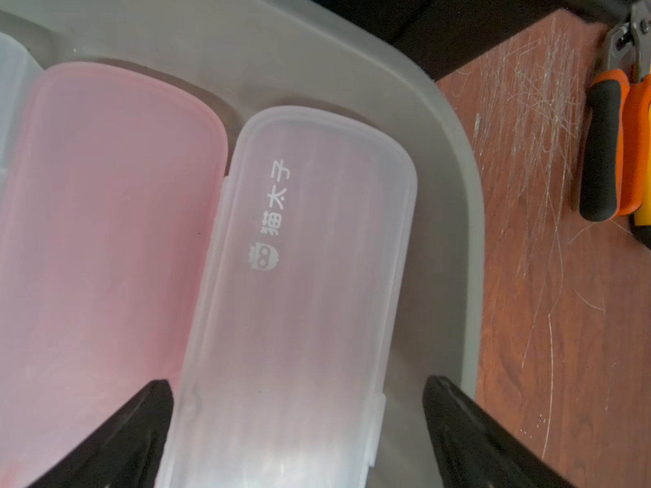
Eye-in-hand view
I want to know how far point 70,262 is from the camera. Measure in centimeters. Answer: 10.1 cm.
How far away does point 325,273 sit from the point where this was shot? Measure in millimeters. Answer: 106 mm.
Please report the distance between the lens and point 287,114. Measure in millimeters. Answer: 100 mm.
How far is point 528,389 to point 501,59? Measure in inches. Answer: 9.2 in.
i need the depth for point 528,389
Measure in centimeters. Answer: 22.8 cm.
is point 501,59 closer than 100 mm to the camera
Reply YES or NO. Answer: NO.
